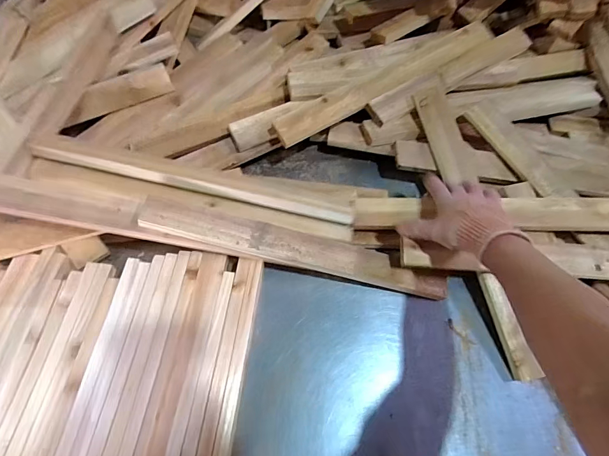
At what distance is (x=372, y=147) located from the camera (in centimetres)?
67.7

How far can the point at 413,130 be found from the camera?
2.227 feet

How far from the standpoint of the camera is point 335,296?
60.0 cm

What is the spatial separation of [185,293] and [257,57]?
0.505 metres

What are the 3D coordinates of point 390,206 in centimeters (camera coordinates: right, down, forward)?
(14.3, -3.5, 59.6)

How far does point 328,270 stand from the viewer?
55.1 centimetres

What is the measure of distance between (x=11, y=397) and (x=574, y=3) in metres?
1.239

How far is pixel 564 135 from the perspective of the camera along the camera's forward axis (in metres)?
0.760

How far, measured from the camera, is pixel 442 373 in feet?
1.804

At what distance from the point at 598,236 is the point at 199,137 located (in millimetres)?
703

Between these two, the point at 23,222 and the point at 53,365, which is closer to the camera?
the point at 53,365

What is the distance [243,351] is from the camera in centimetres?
50.2

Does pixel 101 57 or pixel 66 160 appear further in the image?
pixel 101 57

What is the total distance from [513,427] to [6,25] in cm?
112.2

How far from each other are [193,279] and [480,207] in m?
0.428

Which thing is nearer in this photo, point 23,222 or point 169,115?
point 23,222

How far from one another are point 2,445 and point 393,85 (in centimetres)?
79.1

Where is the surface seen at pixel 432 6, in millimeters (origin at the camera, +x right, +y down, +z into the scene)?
(283, -493, 796)

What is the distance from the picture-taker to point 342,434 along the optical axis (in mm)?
503

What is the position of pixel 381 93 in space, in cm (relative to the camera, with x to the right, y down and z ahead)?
(14.4, -25.0, 66.8)

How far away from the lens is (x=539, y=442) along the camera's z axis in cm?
51.9

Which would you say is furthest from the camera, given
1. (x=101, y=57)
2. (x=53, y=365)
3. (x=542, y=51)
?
(x=542, y=51)

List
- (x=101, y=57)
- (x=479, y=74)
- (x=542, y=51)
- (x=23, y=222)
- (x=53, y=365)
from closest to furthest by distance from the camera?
(x=53, y=365) → (x=23, y=222) → (x=101, y=57) → (x=479, y=74) → (x=542, y=51)
